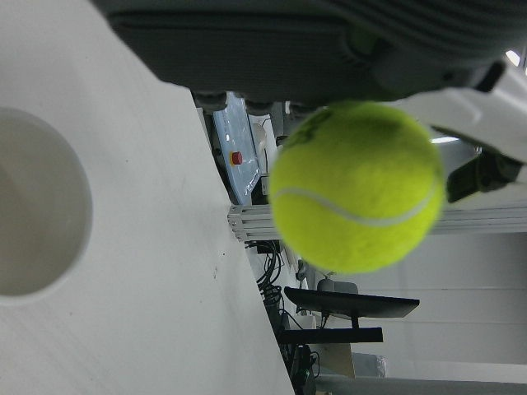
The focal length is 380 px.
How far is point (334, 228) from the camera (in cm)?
17.0
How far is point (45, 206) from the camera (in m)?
0.238
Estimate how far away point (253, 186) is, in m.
1.001
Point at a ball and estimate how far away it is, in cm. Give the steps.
Location: (357, 189)
Opposite edges: (269, 187), (443, 187)
Span in pixels = 443 − 269 = 174 px
Physical span ≈ 8.0 cm
Depth = focal length × physical span / span in pixels = 380 × 8.0 / 174 = 17.5 cm
